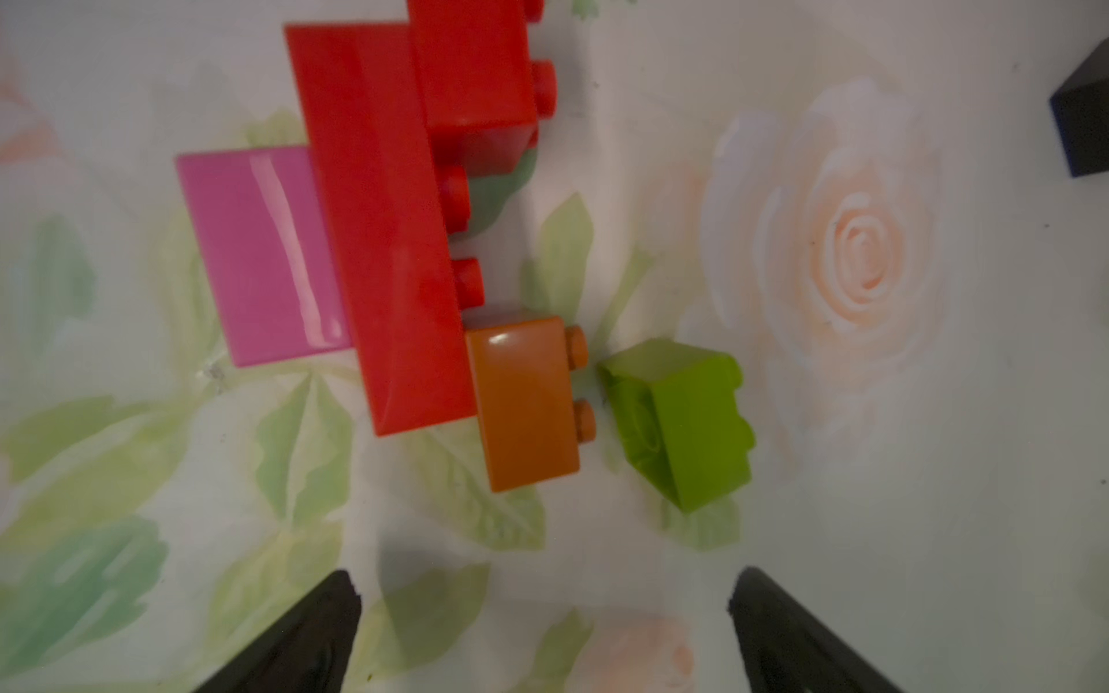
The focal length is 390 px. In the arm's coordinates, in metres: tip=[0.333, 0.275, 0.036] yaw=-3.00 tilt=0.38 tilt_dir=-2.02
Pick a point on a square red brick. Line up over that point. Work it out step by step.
Square red brick: at (474, 78)
Spot straight below the gripper: (529, 526)
Gap right in the picture ≈ -0.016 m
Gap up in the picture ≈ 0.102 m
Picture right, in the arm's axes = (cos(yaw), sin(yaw)) = (cos(-3.00), sin(-3.00)) = (-0.990, -0.141)
Picture up, in the arm's axes = (-sin(yaw), cos(yaw)) = (0.141, -0.990)
Move = gap right * picture right + gap up * picture up = -0.016 * (-0.990, -0.141) + 0.102 * (0.141, -0.990) = (0.030, -0.099) m
Goal = tip + move = (0.333, 0.275) + (0.030, -0.099) = (0.363, 0.176) m
Distance to move = sqrt(0.030^2 + (-0.099)^2) = 0.103 m
Lined up to begin with (within 0.02 m)? 0.103 >= 0.02, so no
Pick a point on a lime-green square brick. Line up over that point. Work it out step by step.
Lime-green square brick: at (683, 420)
Spot straight below the gripper: (529, 526)
Gap right in the picture ≈ 0.031 m
Gap up in the picture ≈ 0.039 m
Picture right, in the arm's axes = (cos(yaw), sin(yaw)) = (cos(-3.00), sin(-3.00)) = (-0.990, -0.141)
Picture up, in the arm's axes = (-sin(yaw), cos(yaw)) = (0.141, -0.990)
Move = gap right * picture right + gap up * picture up = 0.031 * (-0.990, -0.141) + 0.039 * (0.141, -0.990) = (-0.025, -0.043) m
Goal = tip + move = (0.333, 0.275) + (-0.025, -0.043) = (0.308, 0.232) m
Distance to move = sqrt((-0.025)^2 + (-0.043)^2) = 0.050 m
Lined up to begin with (within 0.02 m)? 0.050 >= 0.02, so no
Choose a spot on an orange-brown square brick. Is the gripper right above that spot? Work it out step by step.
Orange-brown square brick: at (521, 396)
Spot straight below the gripper: (529, 526)
Gap right in the picture ≈ -0.008 m
Gap up in the picture ≈ 0.047 m
Picture right, in the arm's axes = (cos(yaw), sin(yaw)) = (cos(-3.00), sin(-3.00)) = (-0.990, -0.141)
Picture up, in the arm's axes = (-sin(yaw), cos(yaw)) = (0.141, -0.990)
Move = gap right * picture right + gap up * picture up = -0.008 * (-0.990, -0.141) + 0.047 * (0.141, -0.990) = (0.015, -0.045) m
Goal = tip + move = (0.333, 0.275) + (0.015, -0.045) = (0.348, 0.230) m
Distance to move = sqrt(0.015^2 + (-0.045)^2) = 0.047 m
Lined up (within 0.02 m)? 0.047 >= 0.02, so no
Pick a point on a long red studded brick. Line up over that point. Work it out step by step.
Long red studded brick: at (384, 228)
Spot straight below the gripper: (529, 526)
Gap right in the picture ≈ -0.033 m
Gap up in the picture ≈ 0.076 m
Picture right, in the arm's axes = (cos(yaw), sin(yaw)) = (cos(-3.00), sin(-3.00)) = (-0.990, -0.141)
Picture up, in the arm's axes = (-sin(yaw), cos(yaw)) = (0.141, -0.990)
Move = gap right * picture right + gap up * picture up = -0.033 * (-0.990, -0.141) + 0.076 * (0.141, -0.990) = (0.043, -0.071) m
Goal = tip + move = (0.333, 0.275) + (0.043, -0.071) = (0.376, 0.204) m
Distance to move = sqrt(0.043^2 + (-0.071)^2) = 0.083 m
Lined up to begin with (within 0.02 m)? 0.083 >= 0.02, so no
